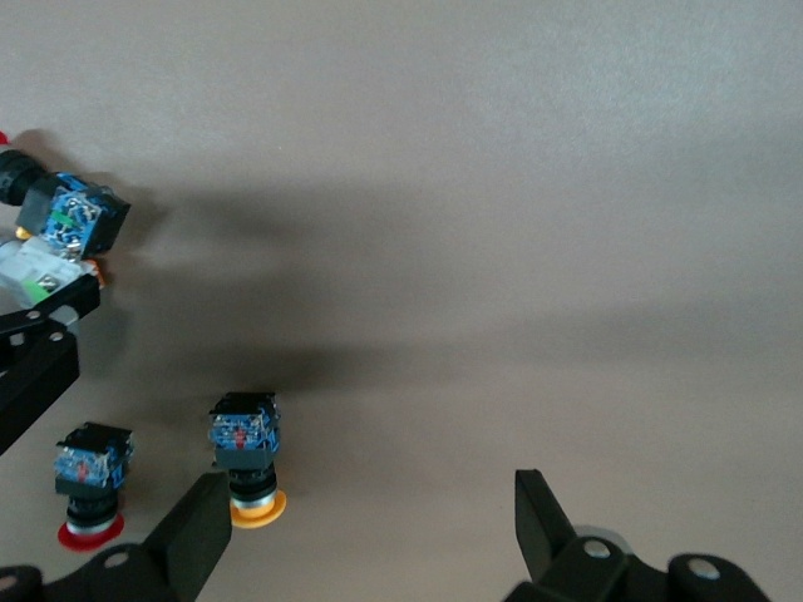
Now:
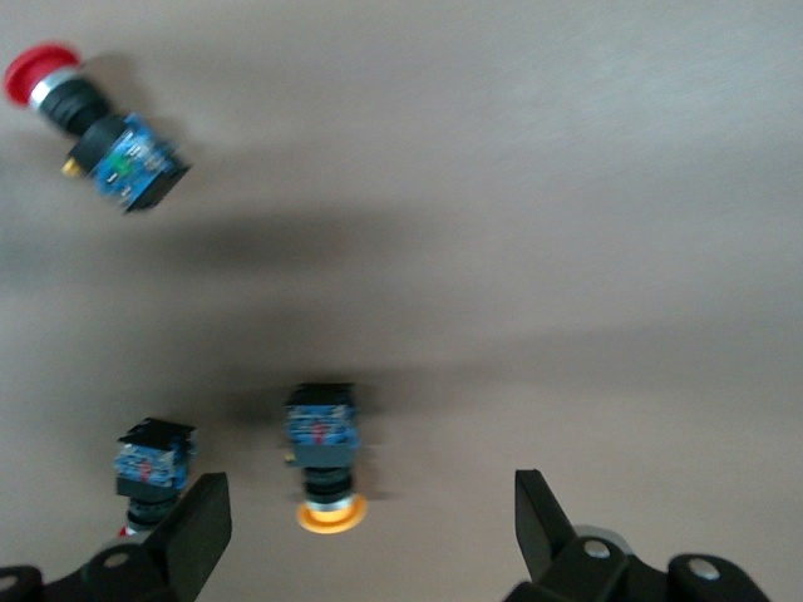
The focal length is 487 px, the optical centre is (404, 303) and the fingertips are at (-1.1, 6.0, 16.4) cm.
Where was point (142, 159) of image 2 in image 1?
[81, 208]
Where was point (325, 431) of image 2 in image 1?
[246, 437]
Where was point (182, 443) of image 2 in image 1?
[119, 445]
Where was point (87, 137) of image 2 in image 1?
[27, 200]
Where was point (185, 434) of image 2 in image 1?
[123, 437]
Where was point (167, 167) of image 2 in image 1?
[105, 209]
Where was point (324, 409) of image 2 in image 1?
[244, 418]
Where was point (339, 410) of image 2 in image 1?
[258, 419]
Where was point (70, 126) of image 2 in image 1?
[11, 196]
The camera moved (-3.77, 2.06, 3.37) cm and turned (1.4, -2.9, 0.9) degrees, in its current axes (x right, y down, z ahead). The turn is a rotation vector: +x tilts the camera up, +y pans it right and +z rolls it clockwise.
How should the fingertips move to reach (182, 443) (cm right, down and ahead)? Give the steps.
Match in image 1: (119, 445)
Lens distortion: small, but the point shifts too little to triangulate reliably
Estimated depth ~ 29.1 cm
Right of the camera ~ -13.4 cm
Down from the camera ~ 8.5 cm
Offset = (right, down, depth) - fingertips = (-13.4, 8.5, 29.1) - (-1.1, 6.0, 16.4) = (-12.3, 2.5, 12.7) cm
Would closing now pinch that exact spot? no
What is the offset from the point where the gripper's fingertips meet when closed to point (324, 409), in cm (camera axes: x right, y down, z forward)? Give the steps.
Match in image 1: (244, 418)
Lens distortion: small
Without the rotation = (244, 418) rotated by (-1.4, 2.9, -0.9) degrees = (272, 431)
Shift in x = 272 - 324 = -52 px
Pixels from centre = 272 - 404 = -132 px
Depth = (focal length * move right - pixels from centre * move ahead) / shift = (487 * (-3.77) - (-132) * 3.37) / (-52) = (-1835.99 - (-444.84)) / (-52) = -1391.15 / (-52) = 26.8 cm
Right of the camera = (x - centre x) * depth / focal length = (324 - 404) * 26.8 / 487 = -4.4 cm
Down from the camera = (y - centre y) * depth / focal length = (409 - 303) * 26.8 / 487 = 5.8 cm
Offset = (right, down, depth) - fingertips = (-4.4, 5.8, 26.8) - (-1.1, 6.0, 16.4) = (-3.3, -0.2, 10.4) cm
Would closing now pinch that exact spot? no
